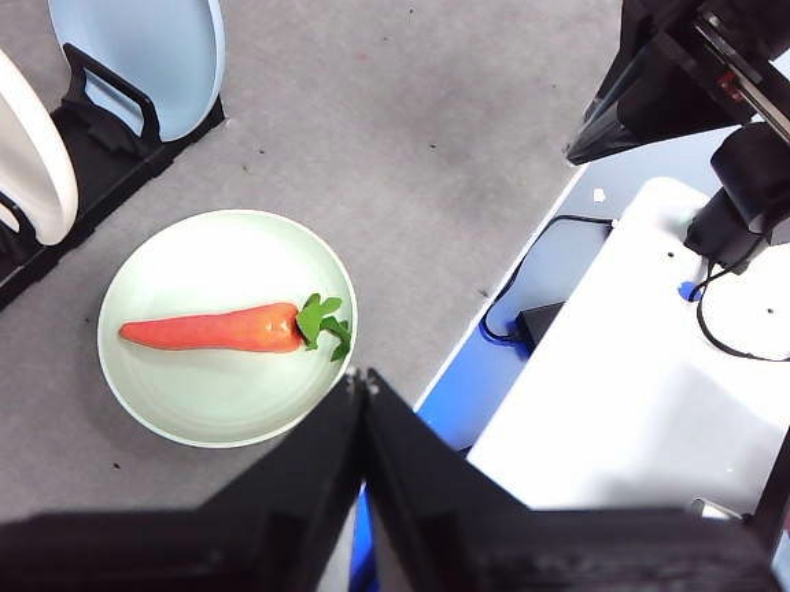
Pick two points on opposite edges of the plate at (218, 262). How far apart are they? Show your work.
Actual size ≈ 18.8 cm
Opposite edges: (226, 211), (226, 446)
Apparent size = 446 - 211 = 235 px
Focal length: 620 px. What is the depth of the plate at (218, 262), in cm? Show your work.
Distance = focal length · actual size / apparent size = 620 · 18.8 / 235 = 49.6 cm
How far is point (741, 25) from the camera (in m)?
0.293
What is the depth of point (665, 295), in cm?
54.3
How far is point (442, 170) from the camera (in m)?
0.597
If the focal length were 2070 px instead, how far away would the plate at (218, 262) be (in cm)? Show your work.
Distance = focal length · actual size / apparent size = 2070 · 18.8 / 235 = 165.6 cm
